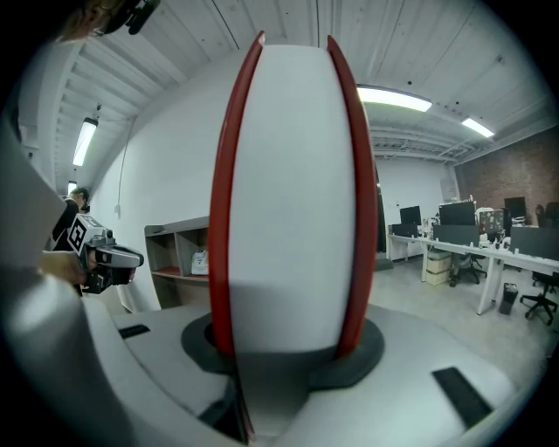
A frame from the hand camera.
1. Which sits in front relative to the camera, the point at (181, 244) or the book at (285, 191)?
The book at (285, 191)
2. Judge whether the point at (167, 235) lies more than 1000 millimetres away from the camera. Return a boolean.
False
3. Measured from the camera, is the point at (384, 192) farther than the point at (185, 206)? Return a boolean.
True
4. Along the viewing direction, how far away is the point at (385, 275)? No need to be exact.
2165 millimetres
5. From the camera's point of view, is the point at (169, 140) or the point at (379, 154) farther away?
The point at (379, 154)
